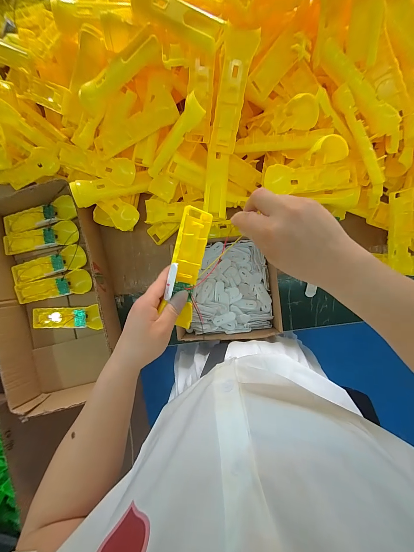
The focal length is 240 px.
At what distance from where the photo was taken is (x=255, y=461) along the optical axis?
0.195 metres

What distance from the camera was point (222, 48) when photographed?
1.176ft

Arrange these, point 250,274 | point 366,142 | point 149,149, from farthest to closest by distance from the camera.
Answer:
point 250,274
point 149,149
point 366,142

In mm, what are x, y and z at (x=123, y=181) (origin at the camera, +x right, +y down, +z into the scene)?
(-158, -179, 456)

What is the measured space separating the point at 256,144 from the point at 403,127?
0.236 m

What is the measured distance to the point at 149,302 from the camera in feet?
0.957

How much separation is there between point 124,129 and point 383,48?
0.422m

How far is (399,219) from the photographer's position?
418 mm

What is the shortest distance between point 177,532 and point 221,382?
12.2cm

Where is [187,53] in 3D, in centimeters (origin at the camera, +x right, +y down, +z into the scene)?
(-3.0, -34.3, 37.3)

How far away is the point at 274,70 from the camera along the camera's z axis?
0.394 m

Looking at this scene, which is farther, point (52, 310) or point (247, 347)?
point (52, 310)

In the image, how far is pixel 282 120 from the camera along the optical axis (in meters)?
0.425

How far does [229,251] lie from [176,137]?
0.751 feet

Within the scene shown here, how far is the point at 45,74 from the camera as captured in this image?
512 mm

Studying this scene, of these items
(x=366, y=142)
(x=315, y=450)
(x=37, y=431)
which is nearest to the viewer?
(x=315, y=450)

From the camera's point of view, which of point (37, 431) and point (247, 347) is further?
point (37, 431)

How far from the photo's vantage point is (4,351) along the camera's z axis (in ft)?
1.590

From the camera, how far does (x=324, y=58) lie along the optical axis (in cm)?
37.1

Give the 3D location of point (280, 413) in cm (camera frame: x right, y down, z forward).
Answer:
(7.1, 13.3, 23.3)

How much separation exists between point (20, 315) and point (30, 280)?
79 millimetres

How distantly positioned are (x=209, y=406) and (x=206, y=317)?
0.261 m

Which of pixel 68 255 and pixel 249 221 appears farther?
pixel 68 255
